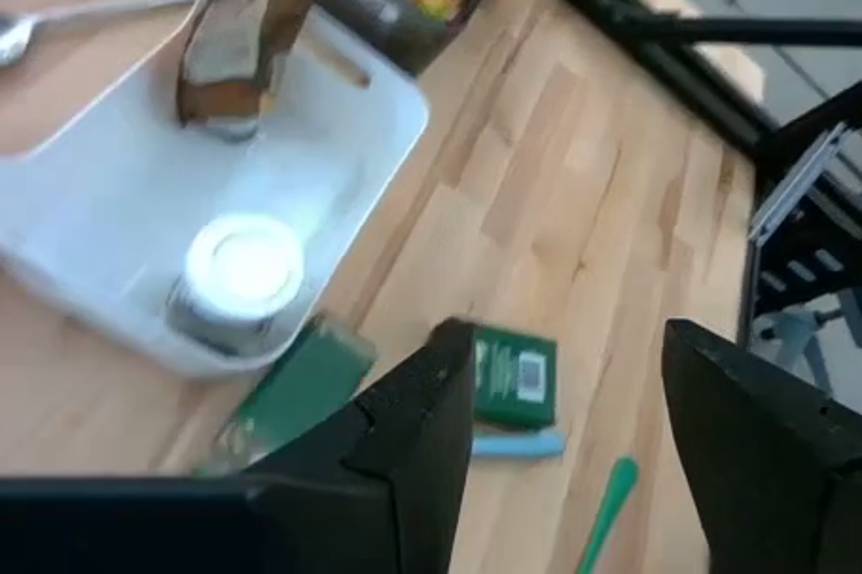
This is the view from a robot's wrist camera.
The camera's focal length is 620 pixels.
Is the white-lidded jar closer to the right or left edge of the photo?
left

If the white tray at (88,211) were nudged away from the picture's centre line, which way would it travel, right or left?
left

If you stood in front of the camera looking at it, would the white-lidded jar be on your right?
yes

